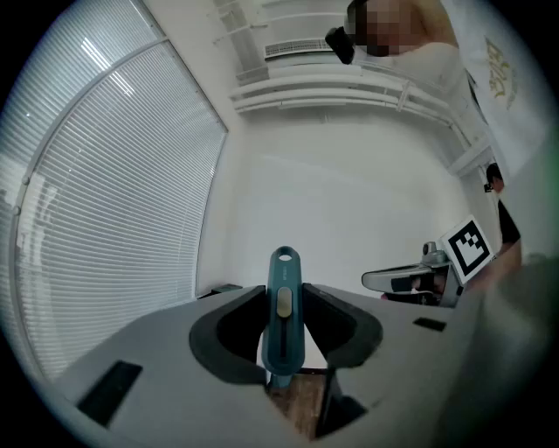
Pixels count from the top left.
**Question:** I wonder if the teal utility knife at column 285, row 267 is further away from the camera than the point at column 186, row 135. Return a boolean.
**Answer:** false

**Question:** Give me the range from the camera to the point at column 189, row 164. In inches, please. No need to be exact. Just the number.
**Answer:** 32

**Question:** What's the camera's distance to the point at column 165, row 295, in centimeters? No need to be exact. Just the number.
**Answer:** 60

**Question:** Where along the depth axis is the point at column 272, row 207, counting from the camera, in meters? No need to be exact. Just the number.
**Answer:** 1.19

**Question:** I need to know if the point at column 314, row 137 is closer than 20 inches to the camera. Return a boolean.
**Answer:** false

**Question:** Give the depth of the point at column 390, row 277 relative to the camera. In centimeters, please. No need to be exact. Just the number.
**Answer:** 14

